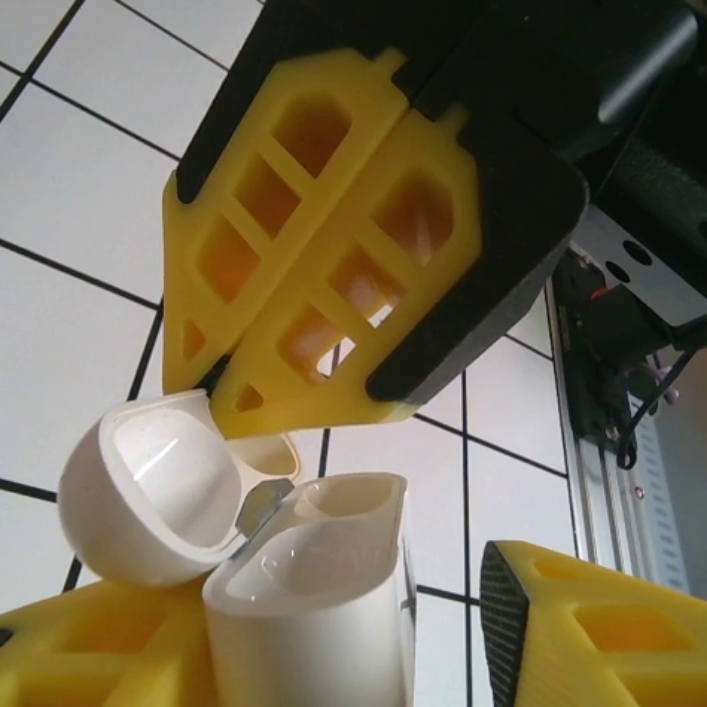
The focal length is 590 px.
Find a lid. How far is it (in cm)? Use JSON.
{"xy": [154, 509], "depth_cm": 6.3}
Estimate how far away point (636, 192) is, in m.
0.10
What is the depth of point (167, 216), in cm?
9.4
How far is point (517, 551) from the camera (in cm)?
8.3
